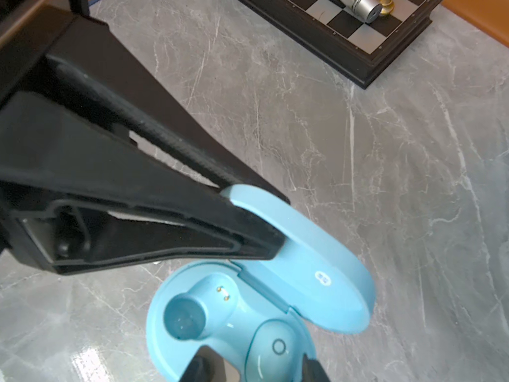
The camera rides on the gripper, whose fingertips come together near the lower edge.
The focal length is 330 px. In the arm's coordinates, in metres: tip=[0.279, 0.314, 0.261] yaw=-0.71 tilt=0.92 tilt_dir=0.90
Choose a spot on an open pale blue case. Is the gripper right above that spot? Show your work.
Open pale blue case: at (236, 311)
Where the gripper would land: (256, 378)
Gap right in the image ≈ -0.007 m
Gap up in the image ≈ 0.018 m
Image right, in the arm's axes = (cos(yaw), sin(yaw)) = (cos(-0.71), sin(-0.71)) = (0.758, -0.652)
Image up, in the arm's axes = (-sin(yaw), cos(yaw)) = (0.652, 0.758)
Move = gap right × image right + gap up × image up = -0.007 × (0.758, -0.652) + 0.018 × (0.652, 0.758) = (0.006, 0.018) m
Goal = tip + move = (0.279, 0.314) + (0.006, 0.018) = (0.285, 0.332) m
Length of the move = √(0.006² + 0.018²) = 0.019 m
Lined up (within 0.02 m)? 0.019 < 0.02, so yes
